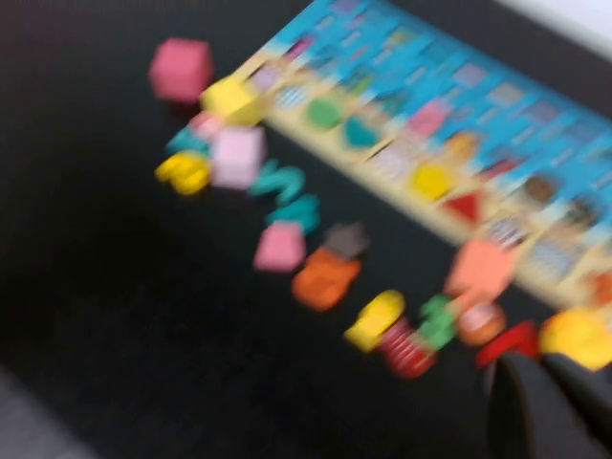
Q: Roughly how much farther back than the spot at x=438, y=229 is the spot at x=367, y=39? Tell me briefly.
A: The spot at x=367, y=39 is 0.070 meters farther back.
Q: Give the depth of the spot at x=316, y=347 relative to the camera. Tell me briefly.
A: Its depth is about 0.405 meters.
Q: which is deeper the spot at x=595, y=403 or the spot at x=175, y=247
Tell me briefly.
A: I think the spot at x=175, y=247.
Q: What's the camera's distance to the spot at x=37, y=432? Tell me briefly.
A: Maybe 0.391 meters.
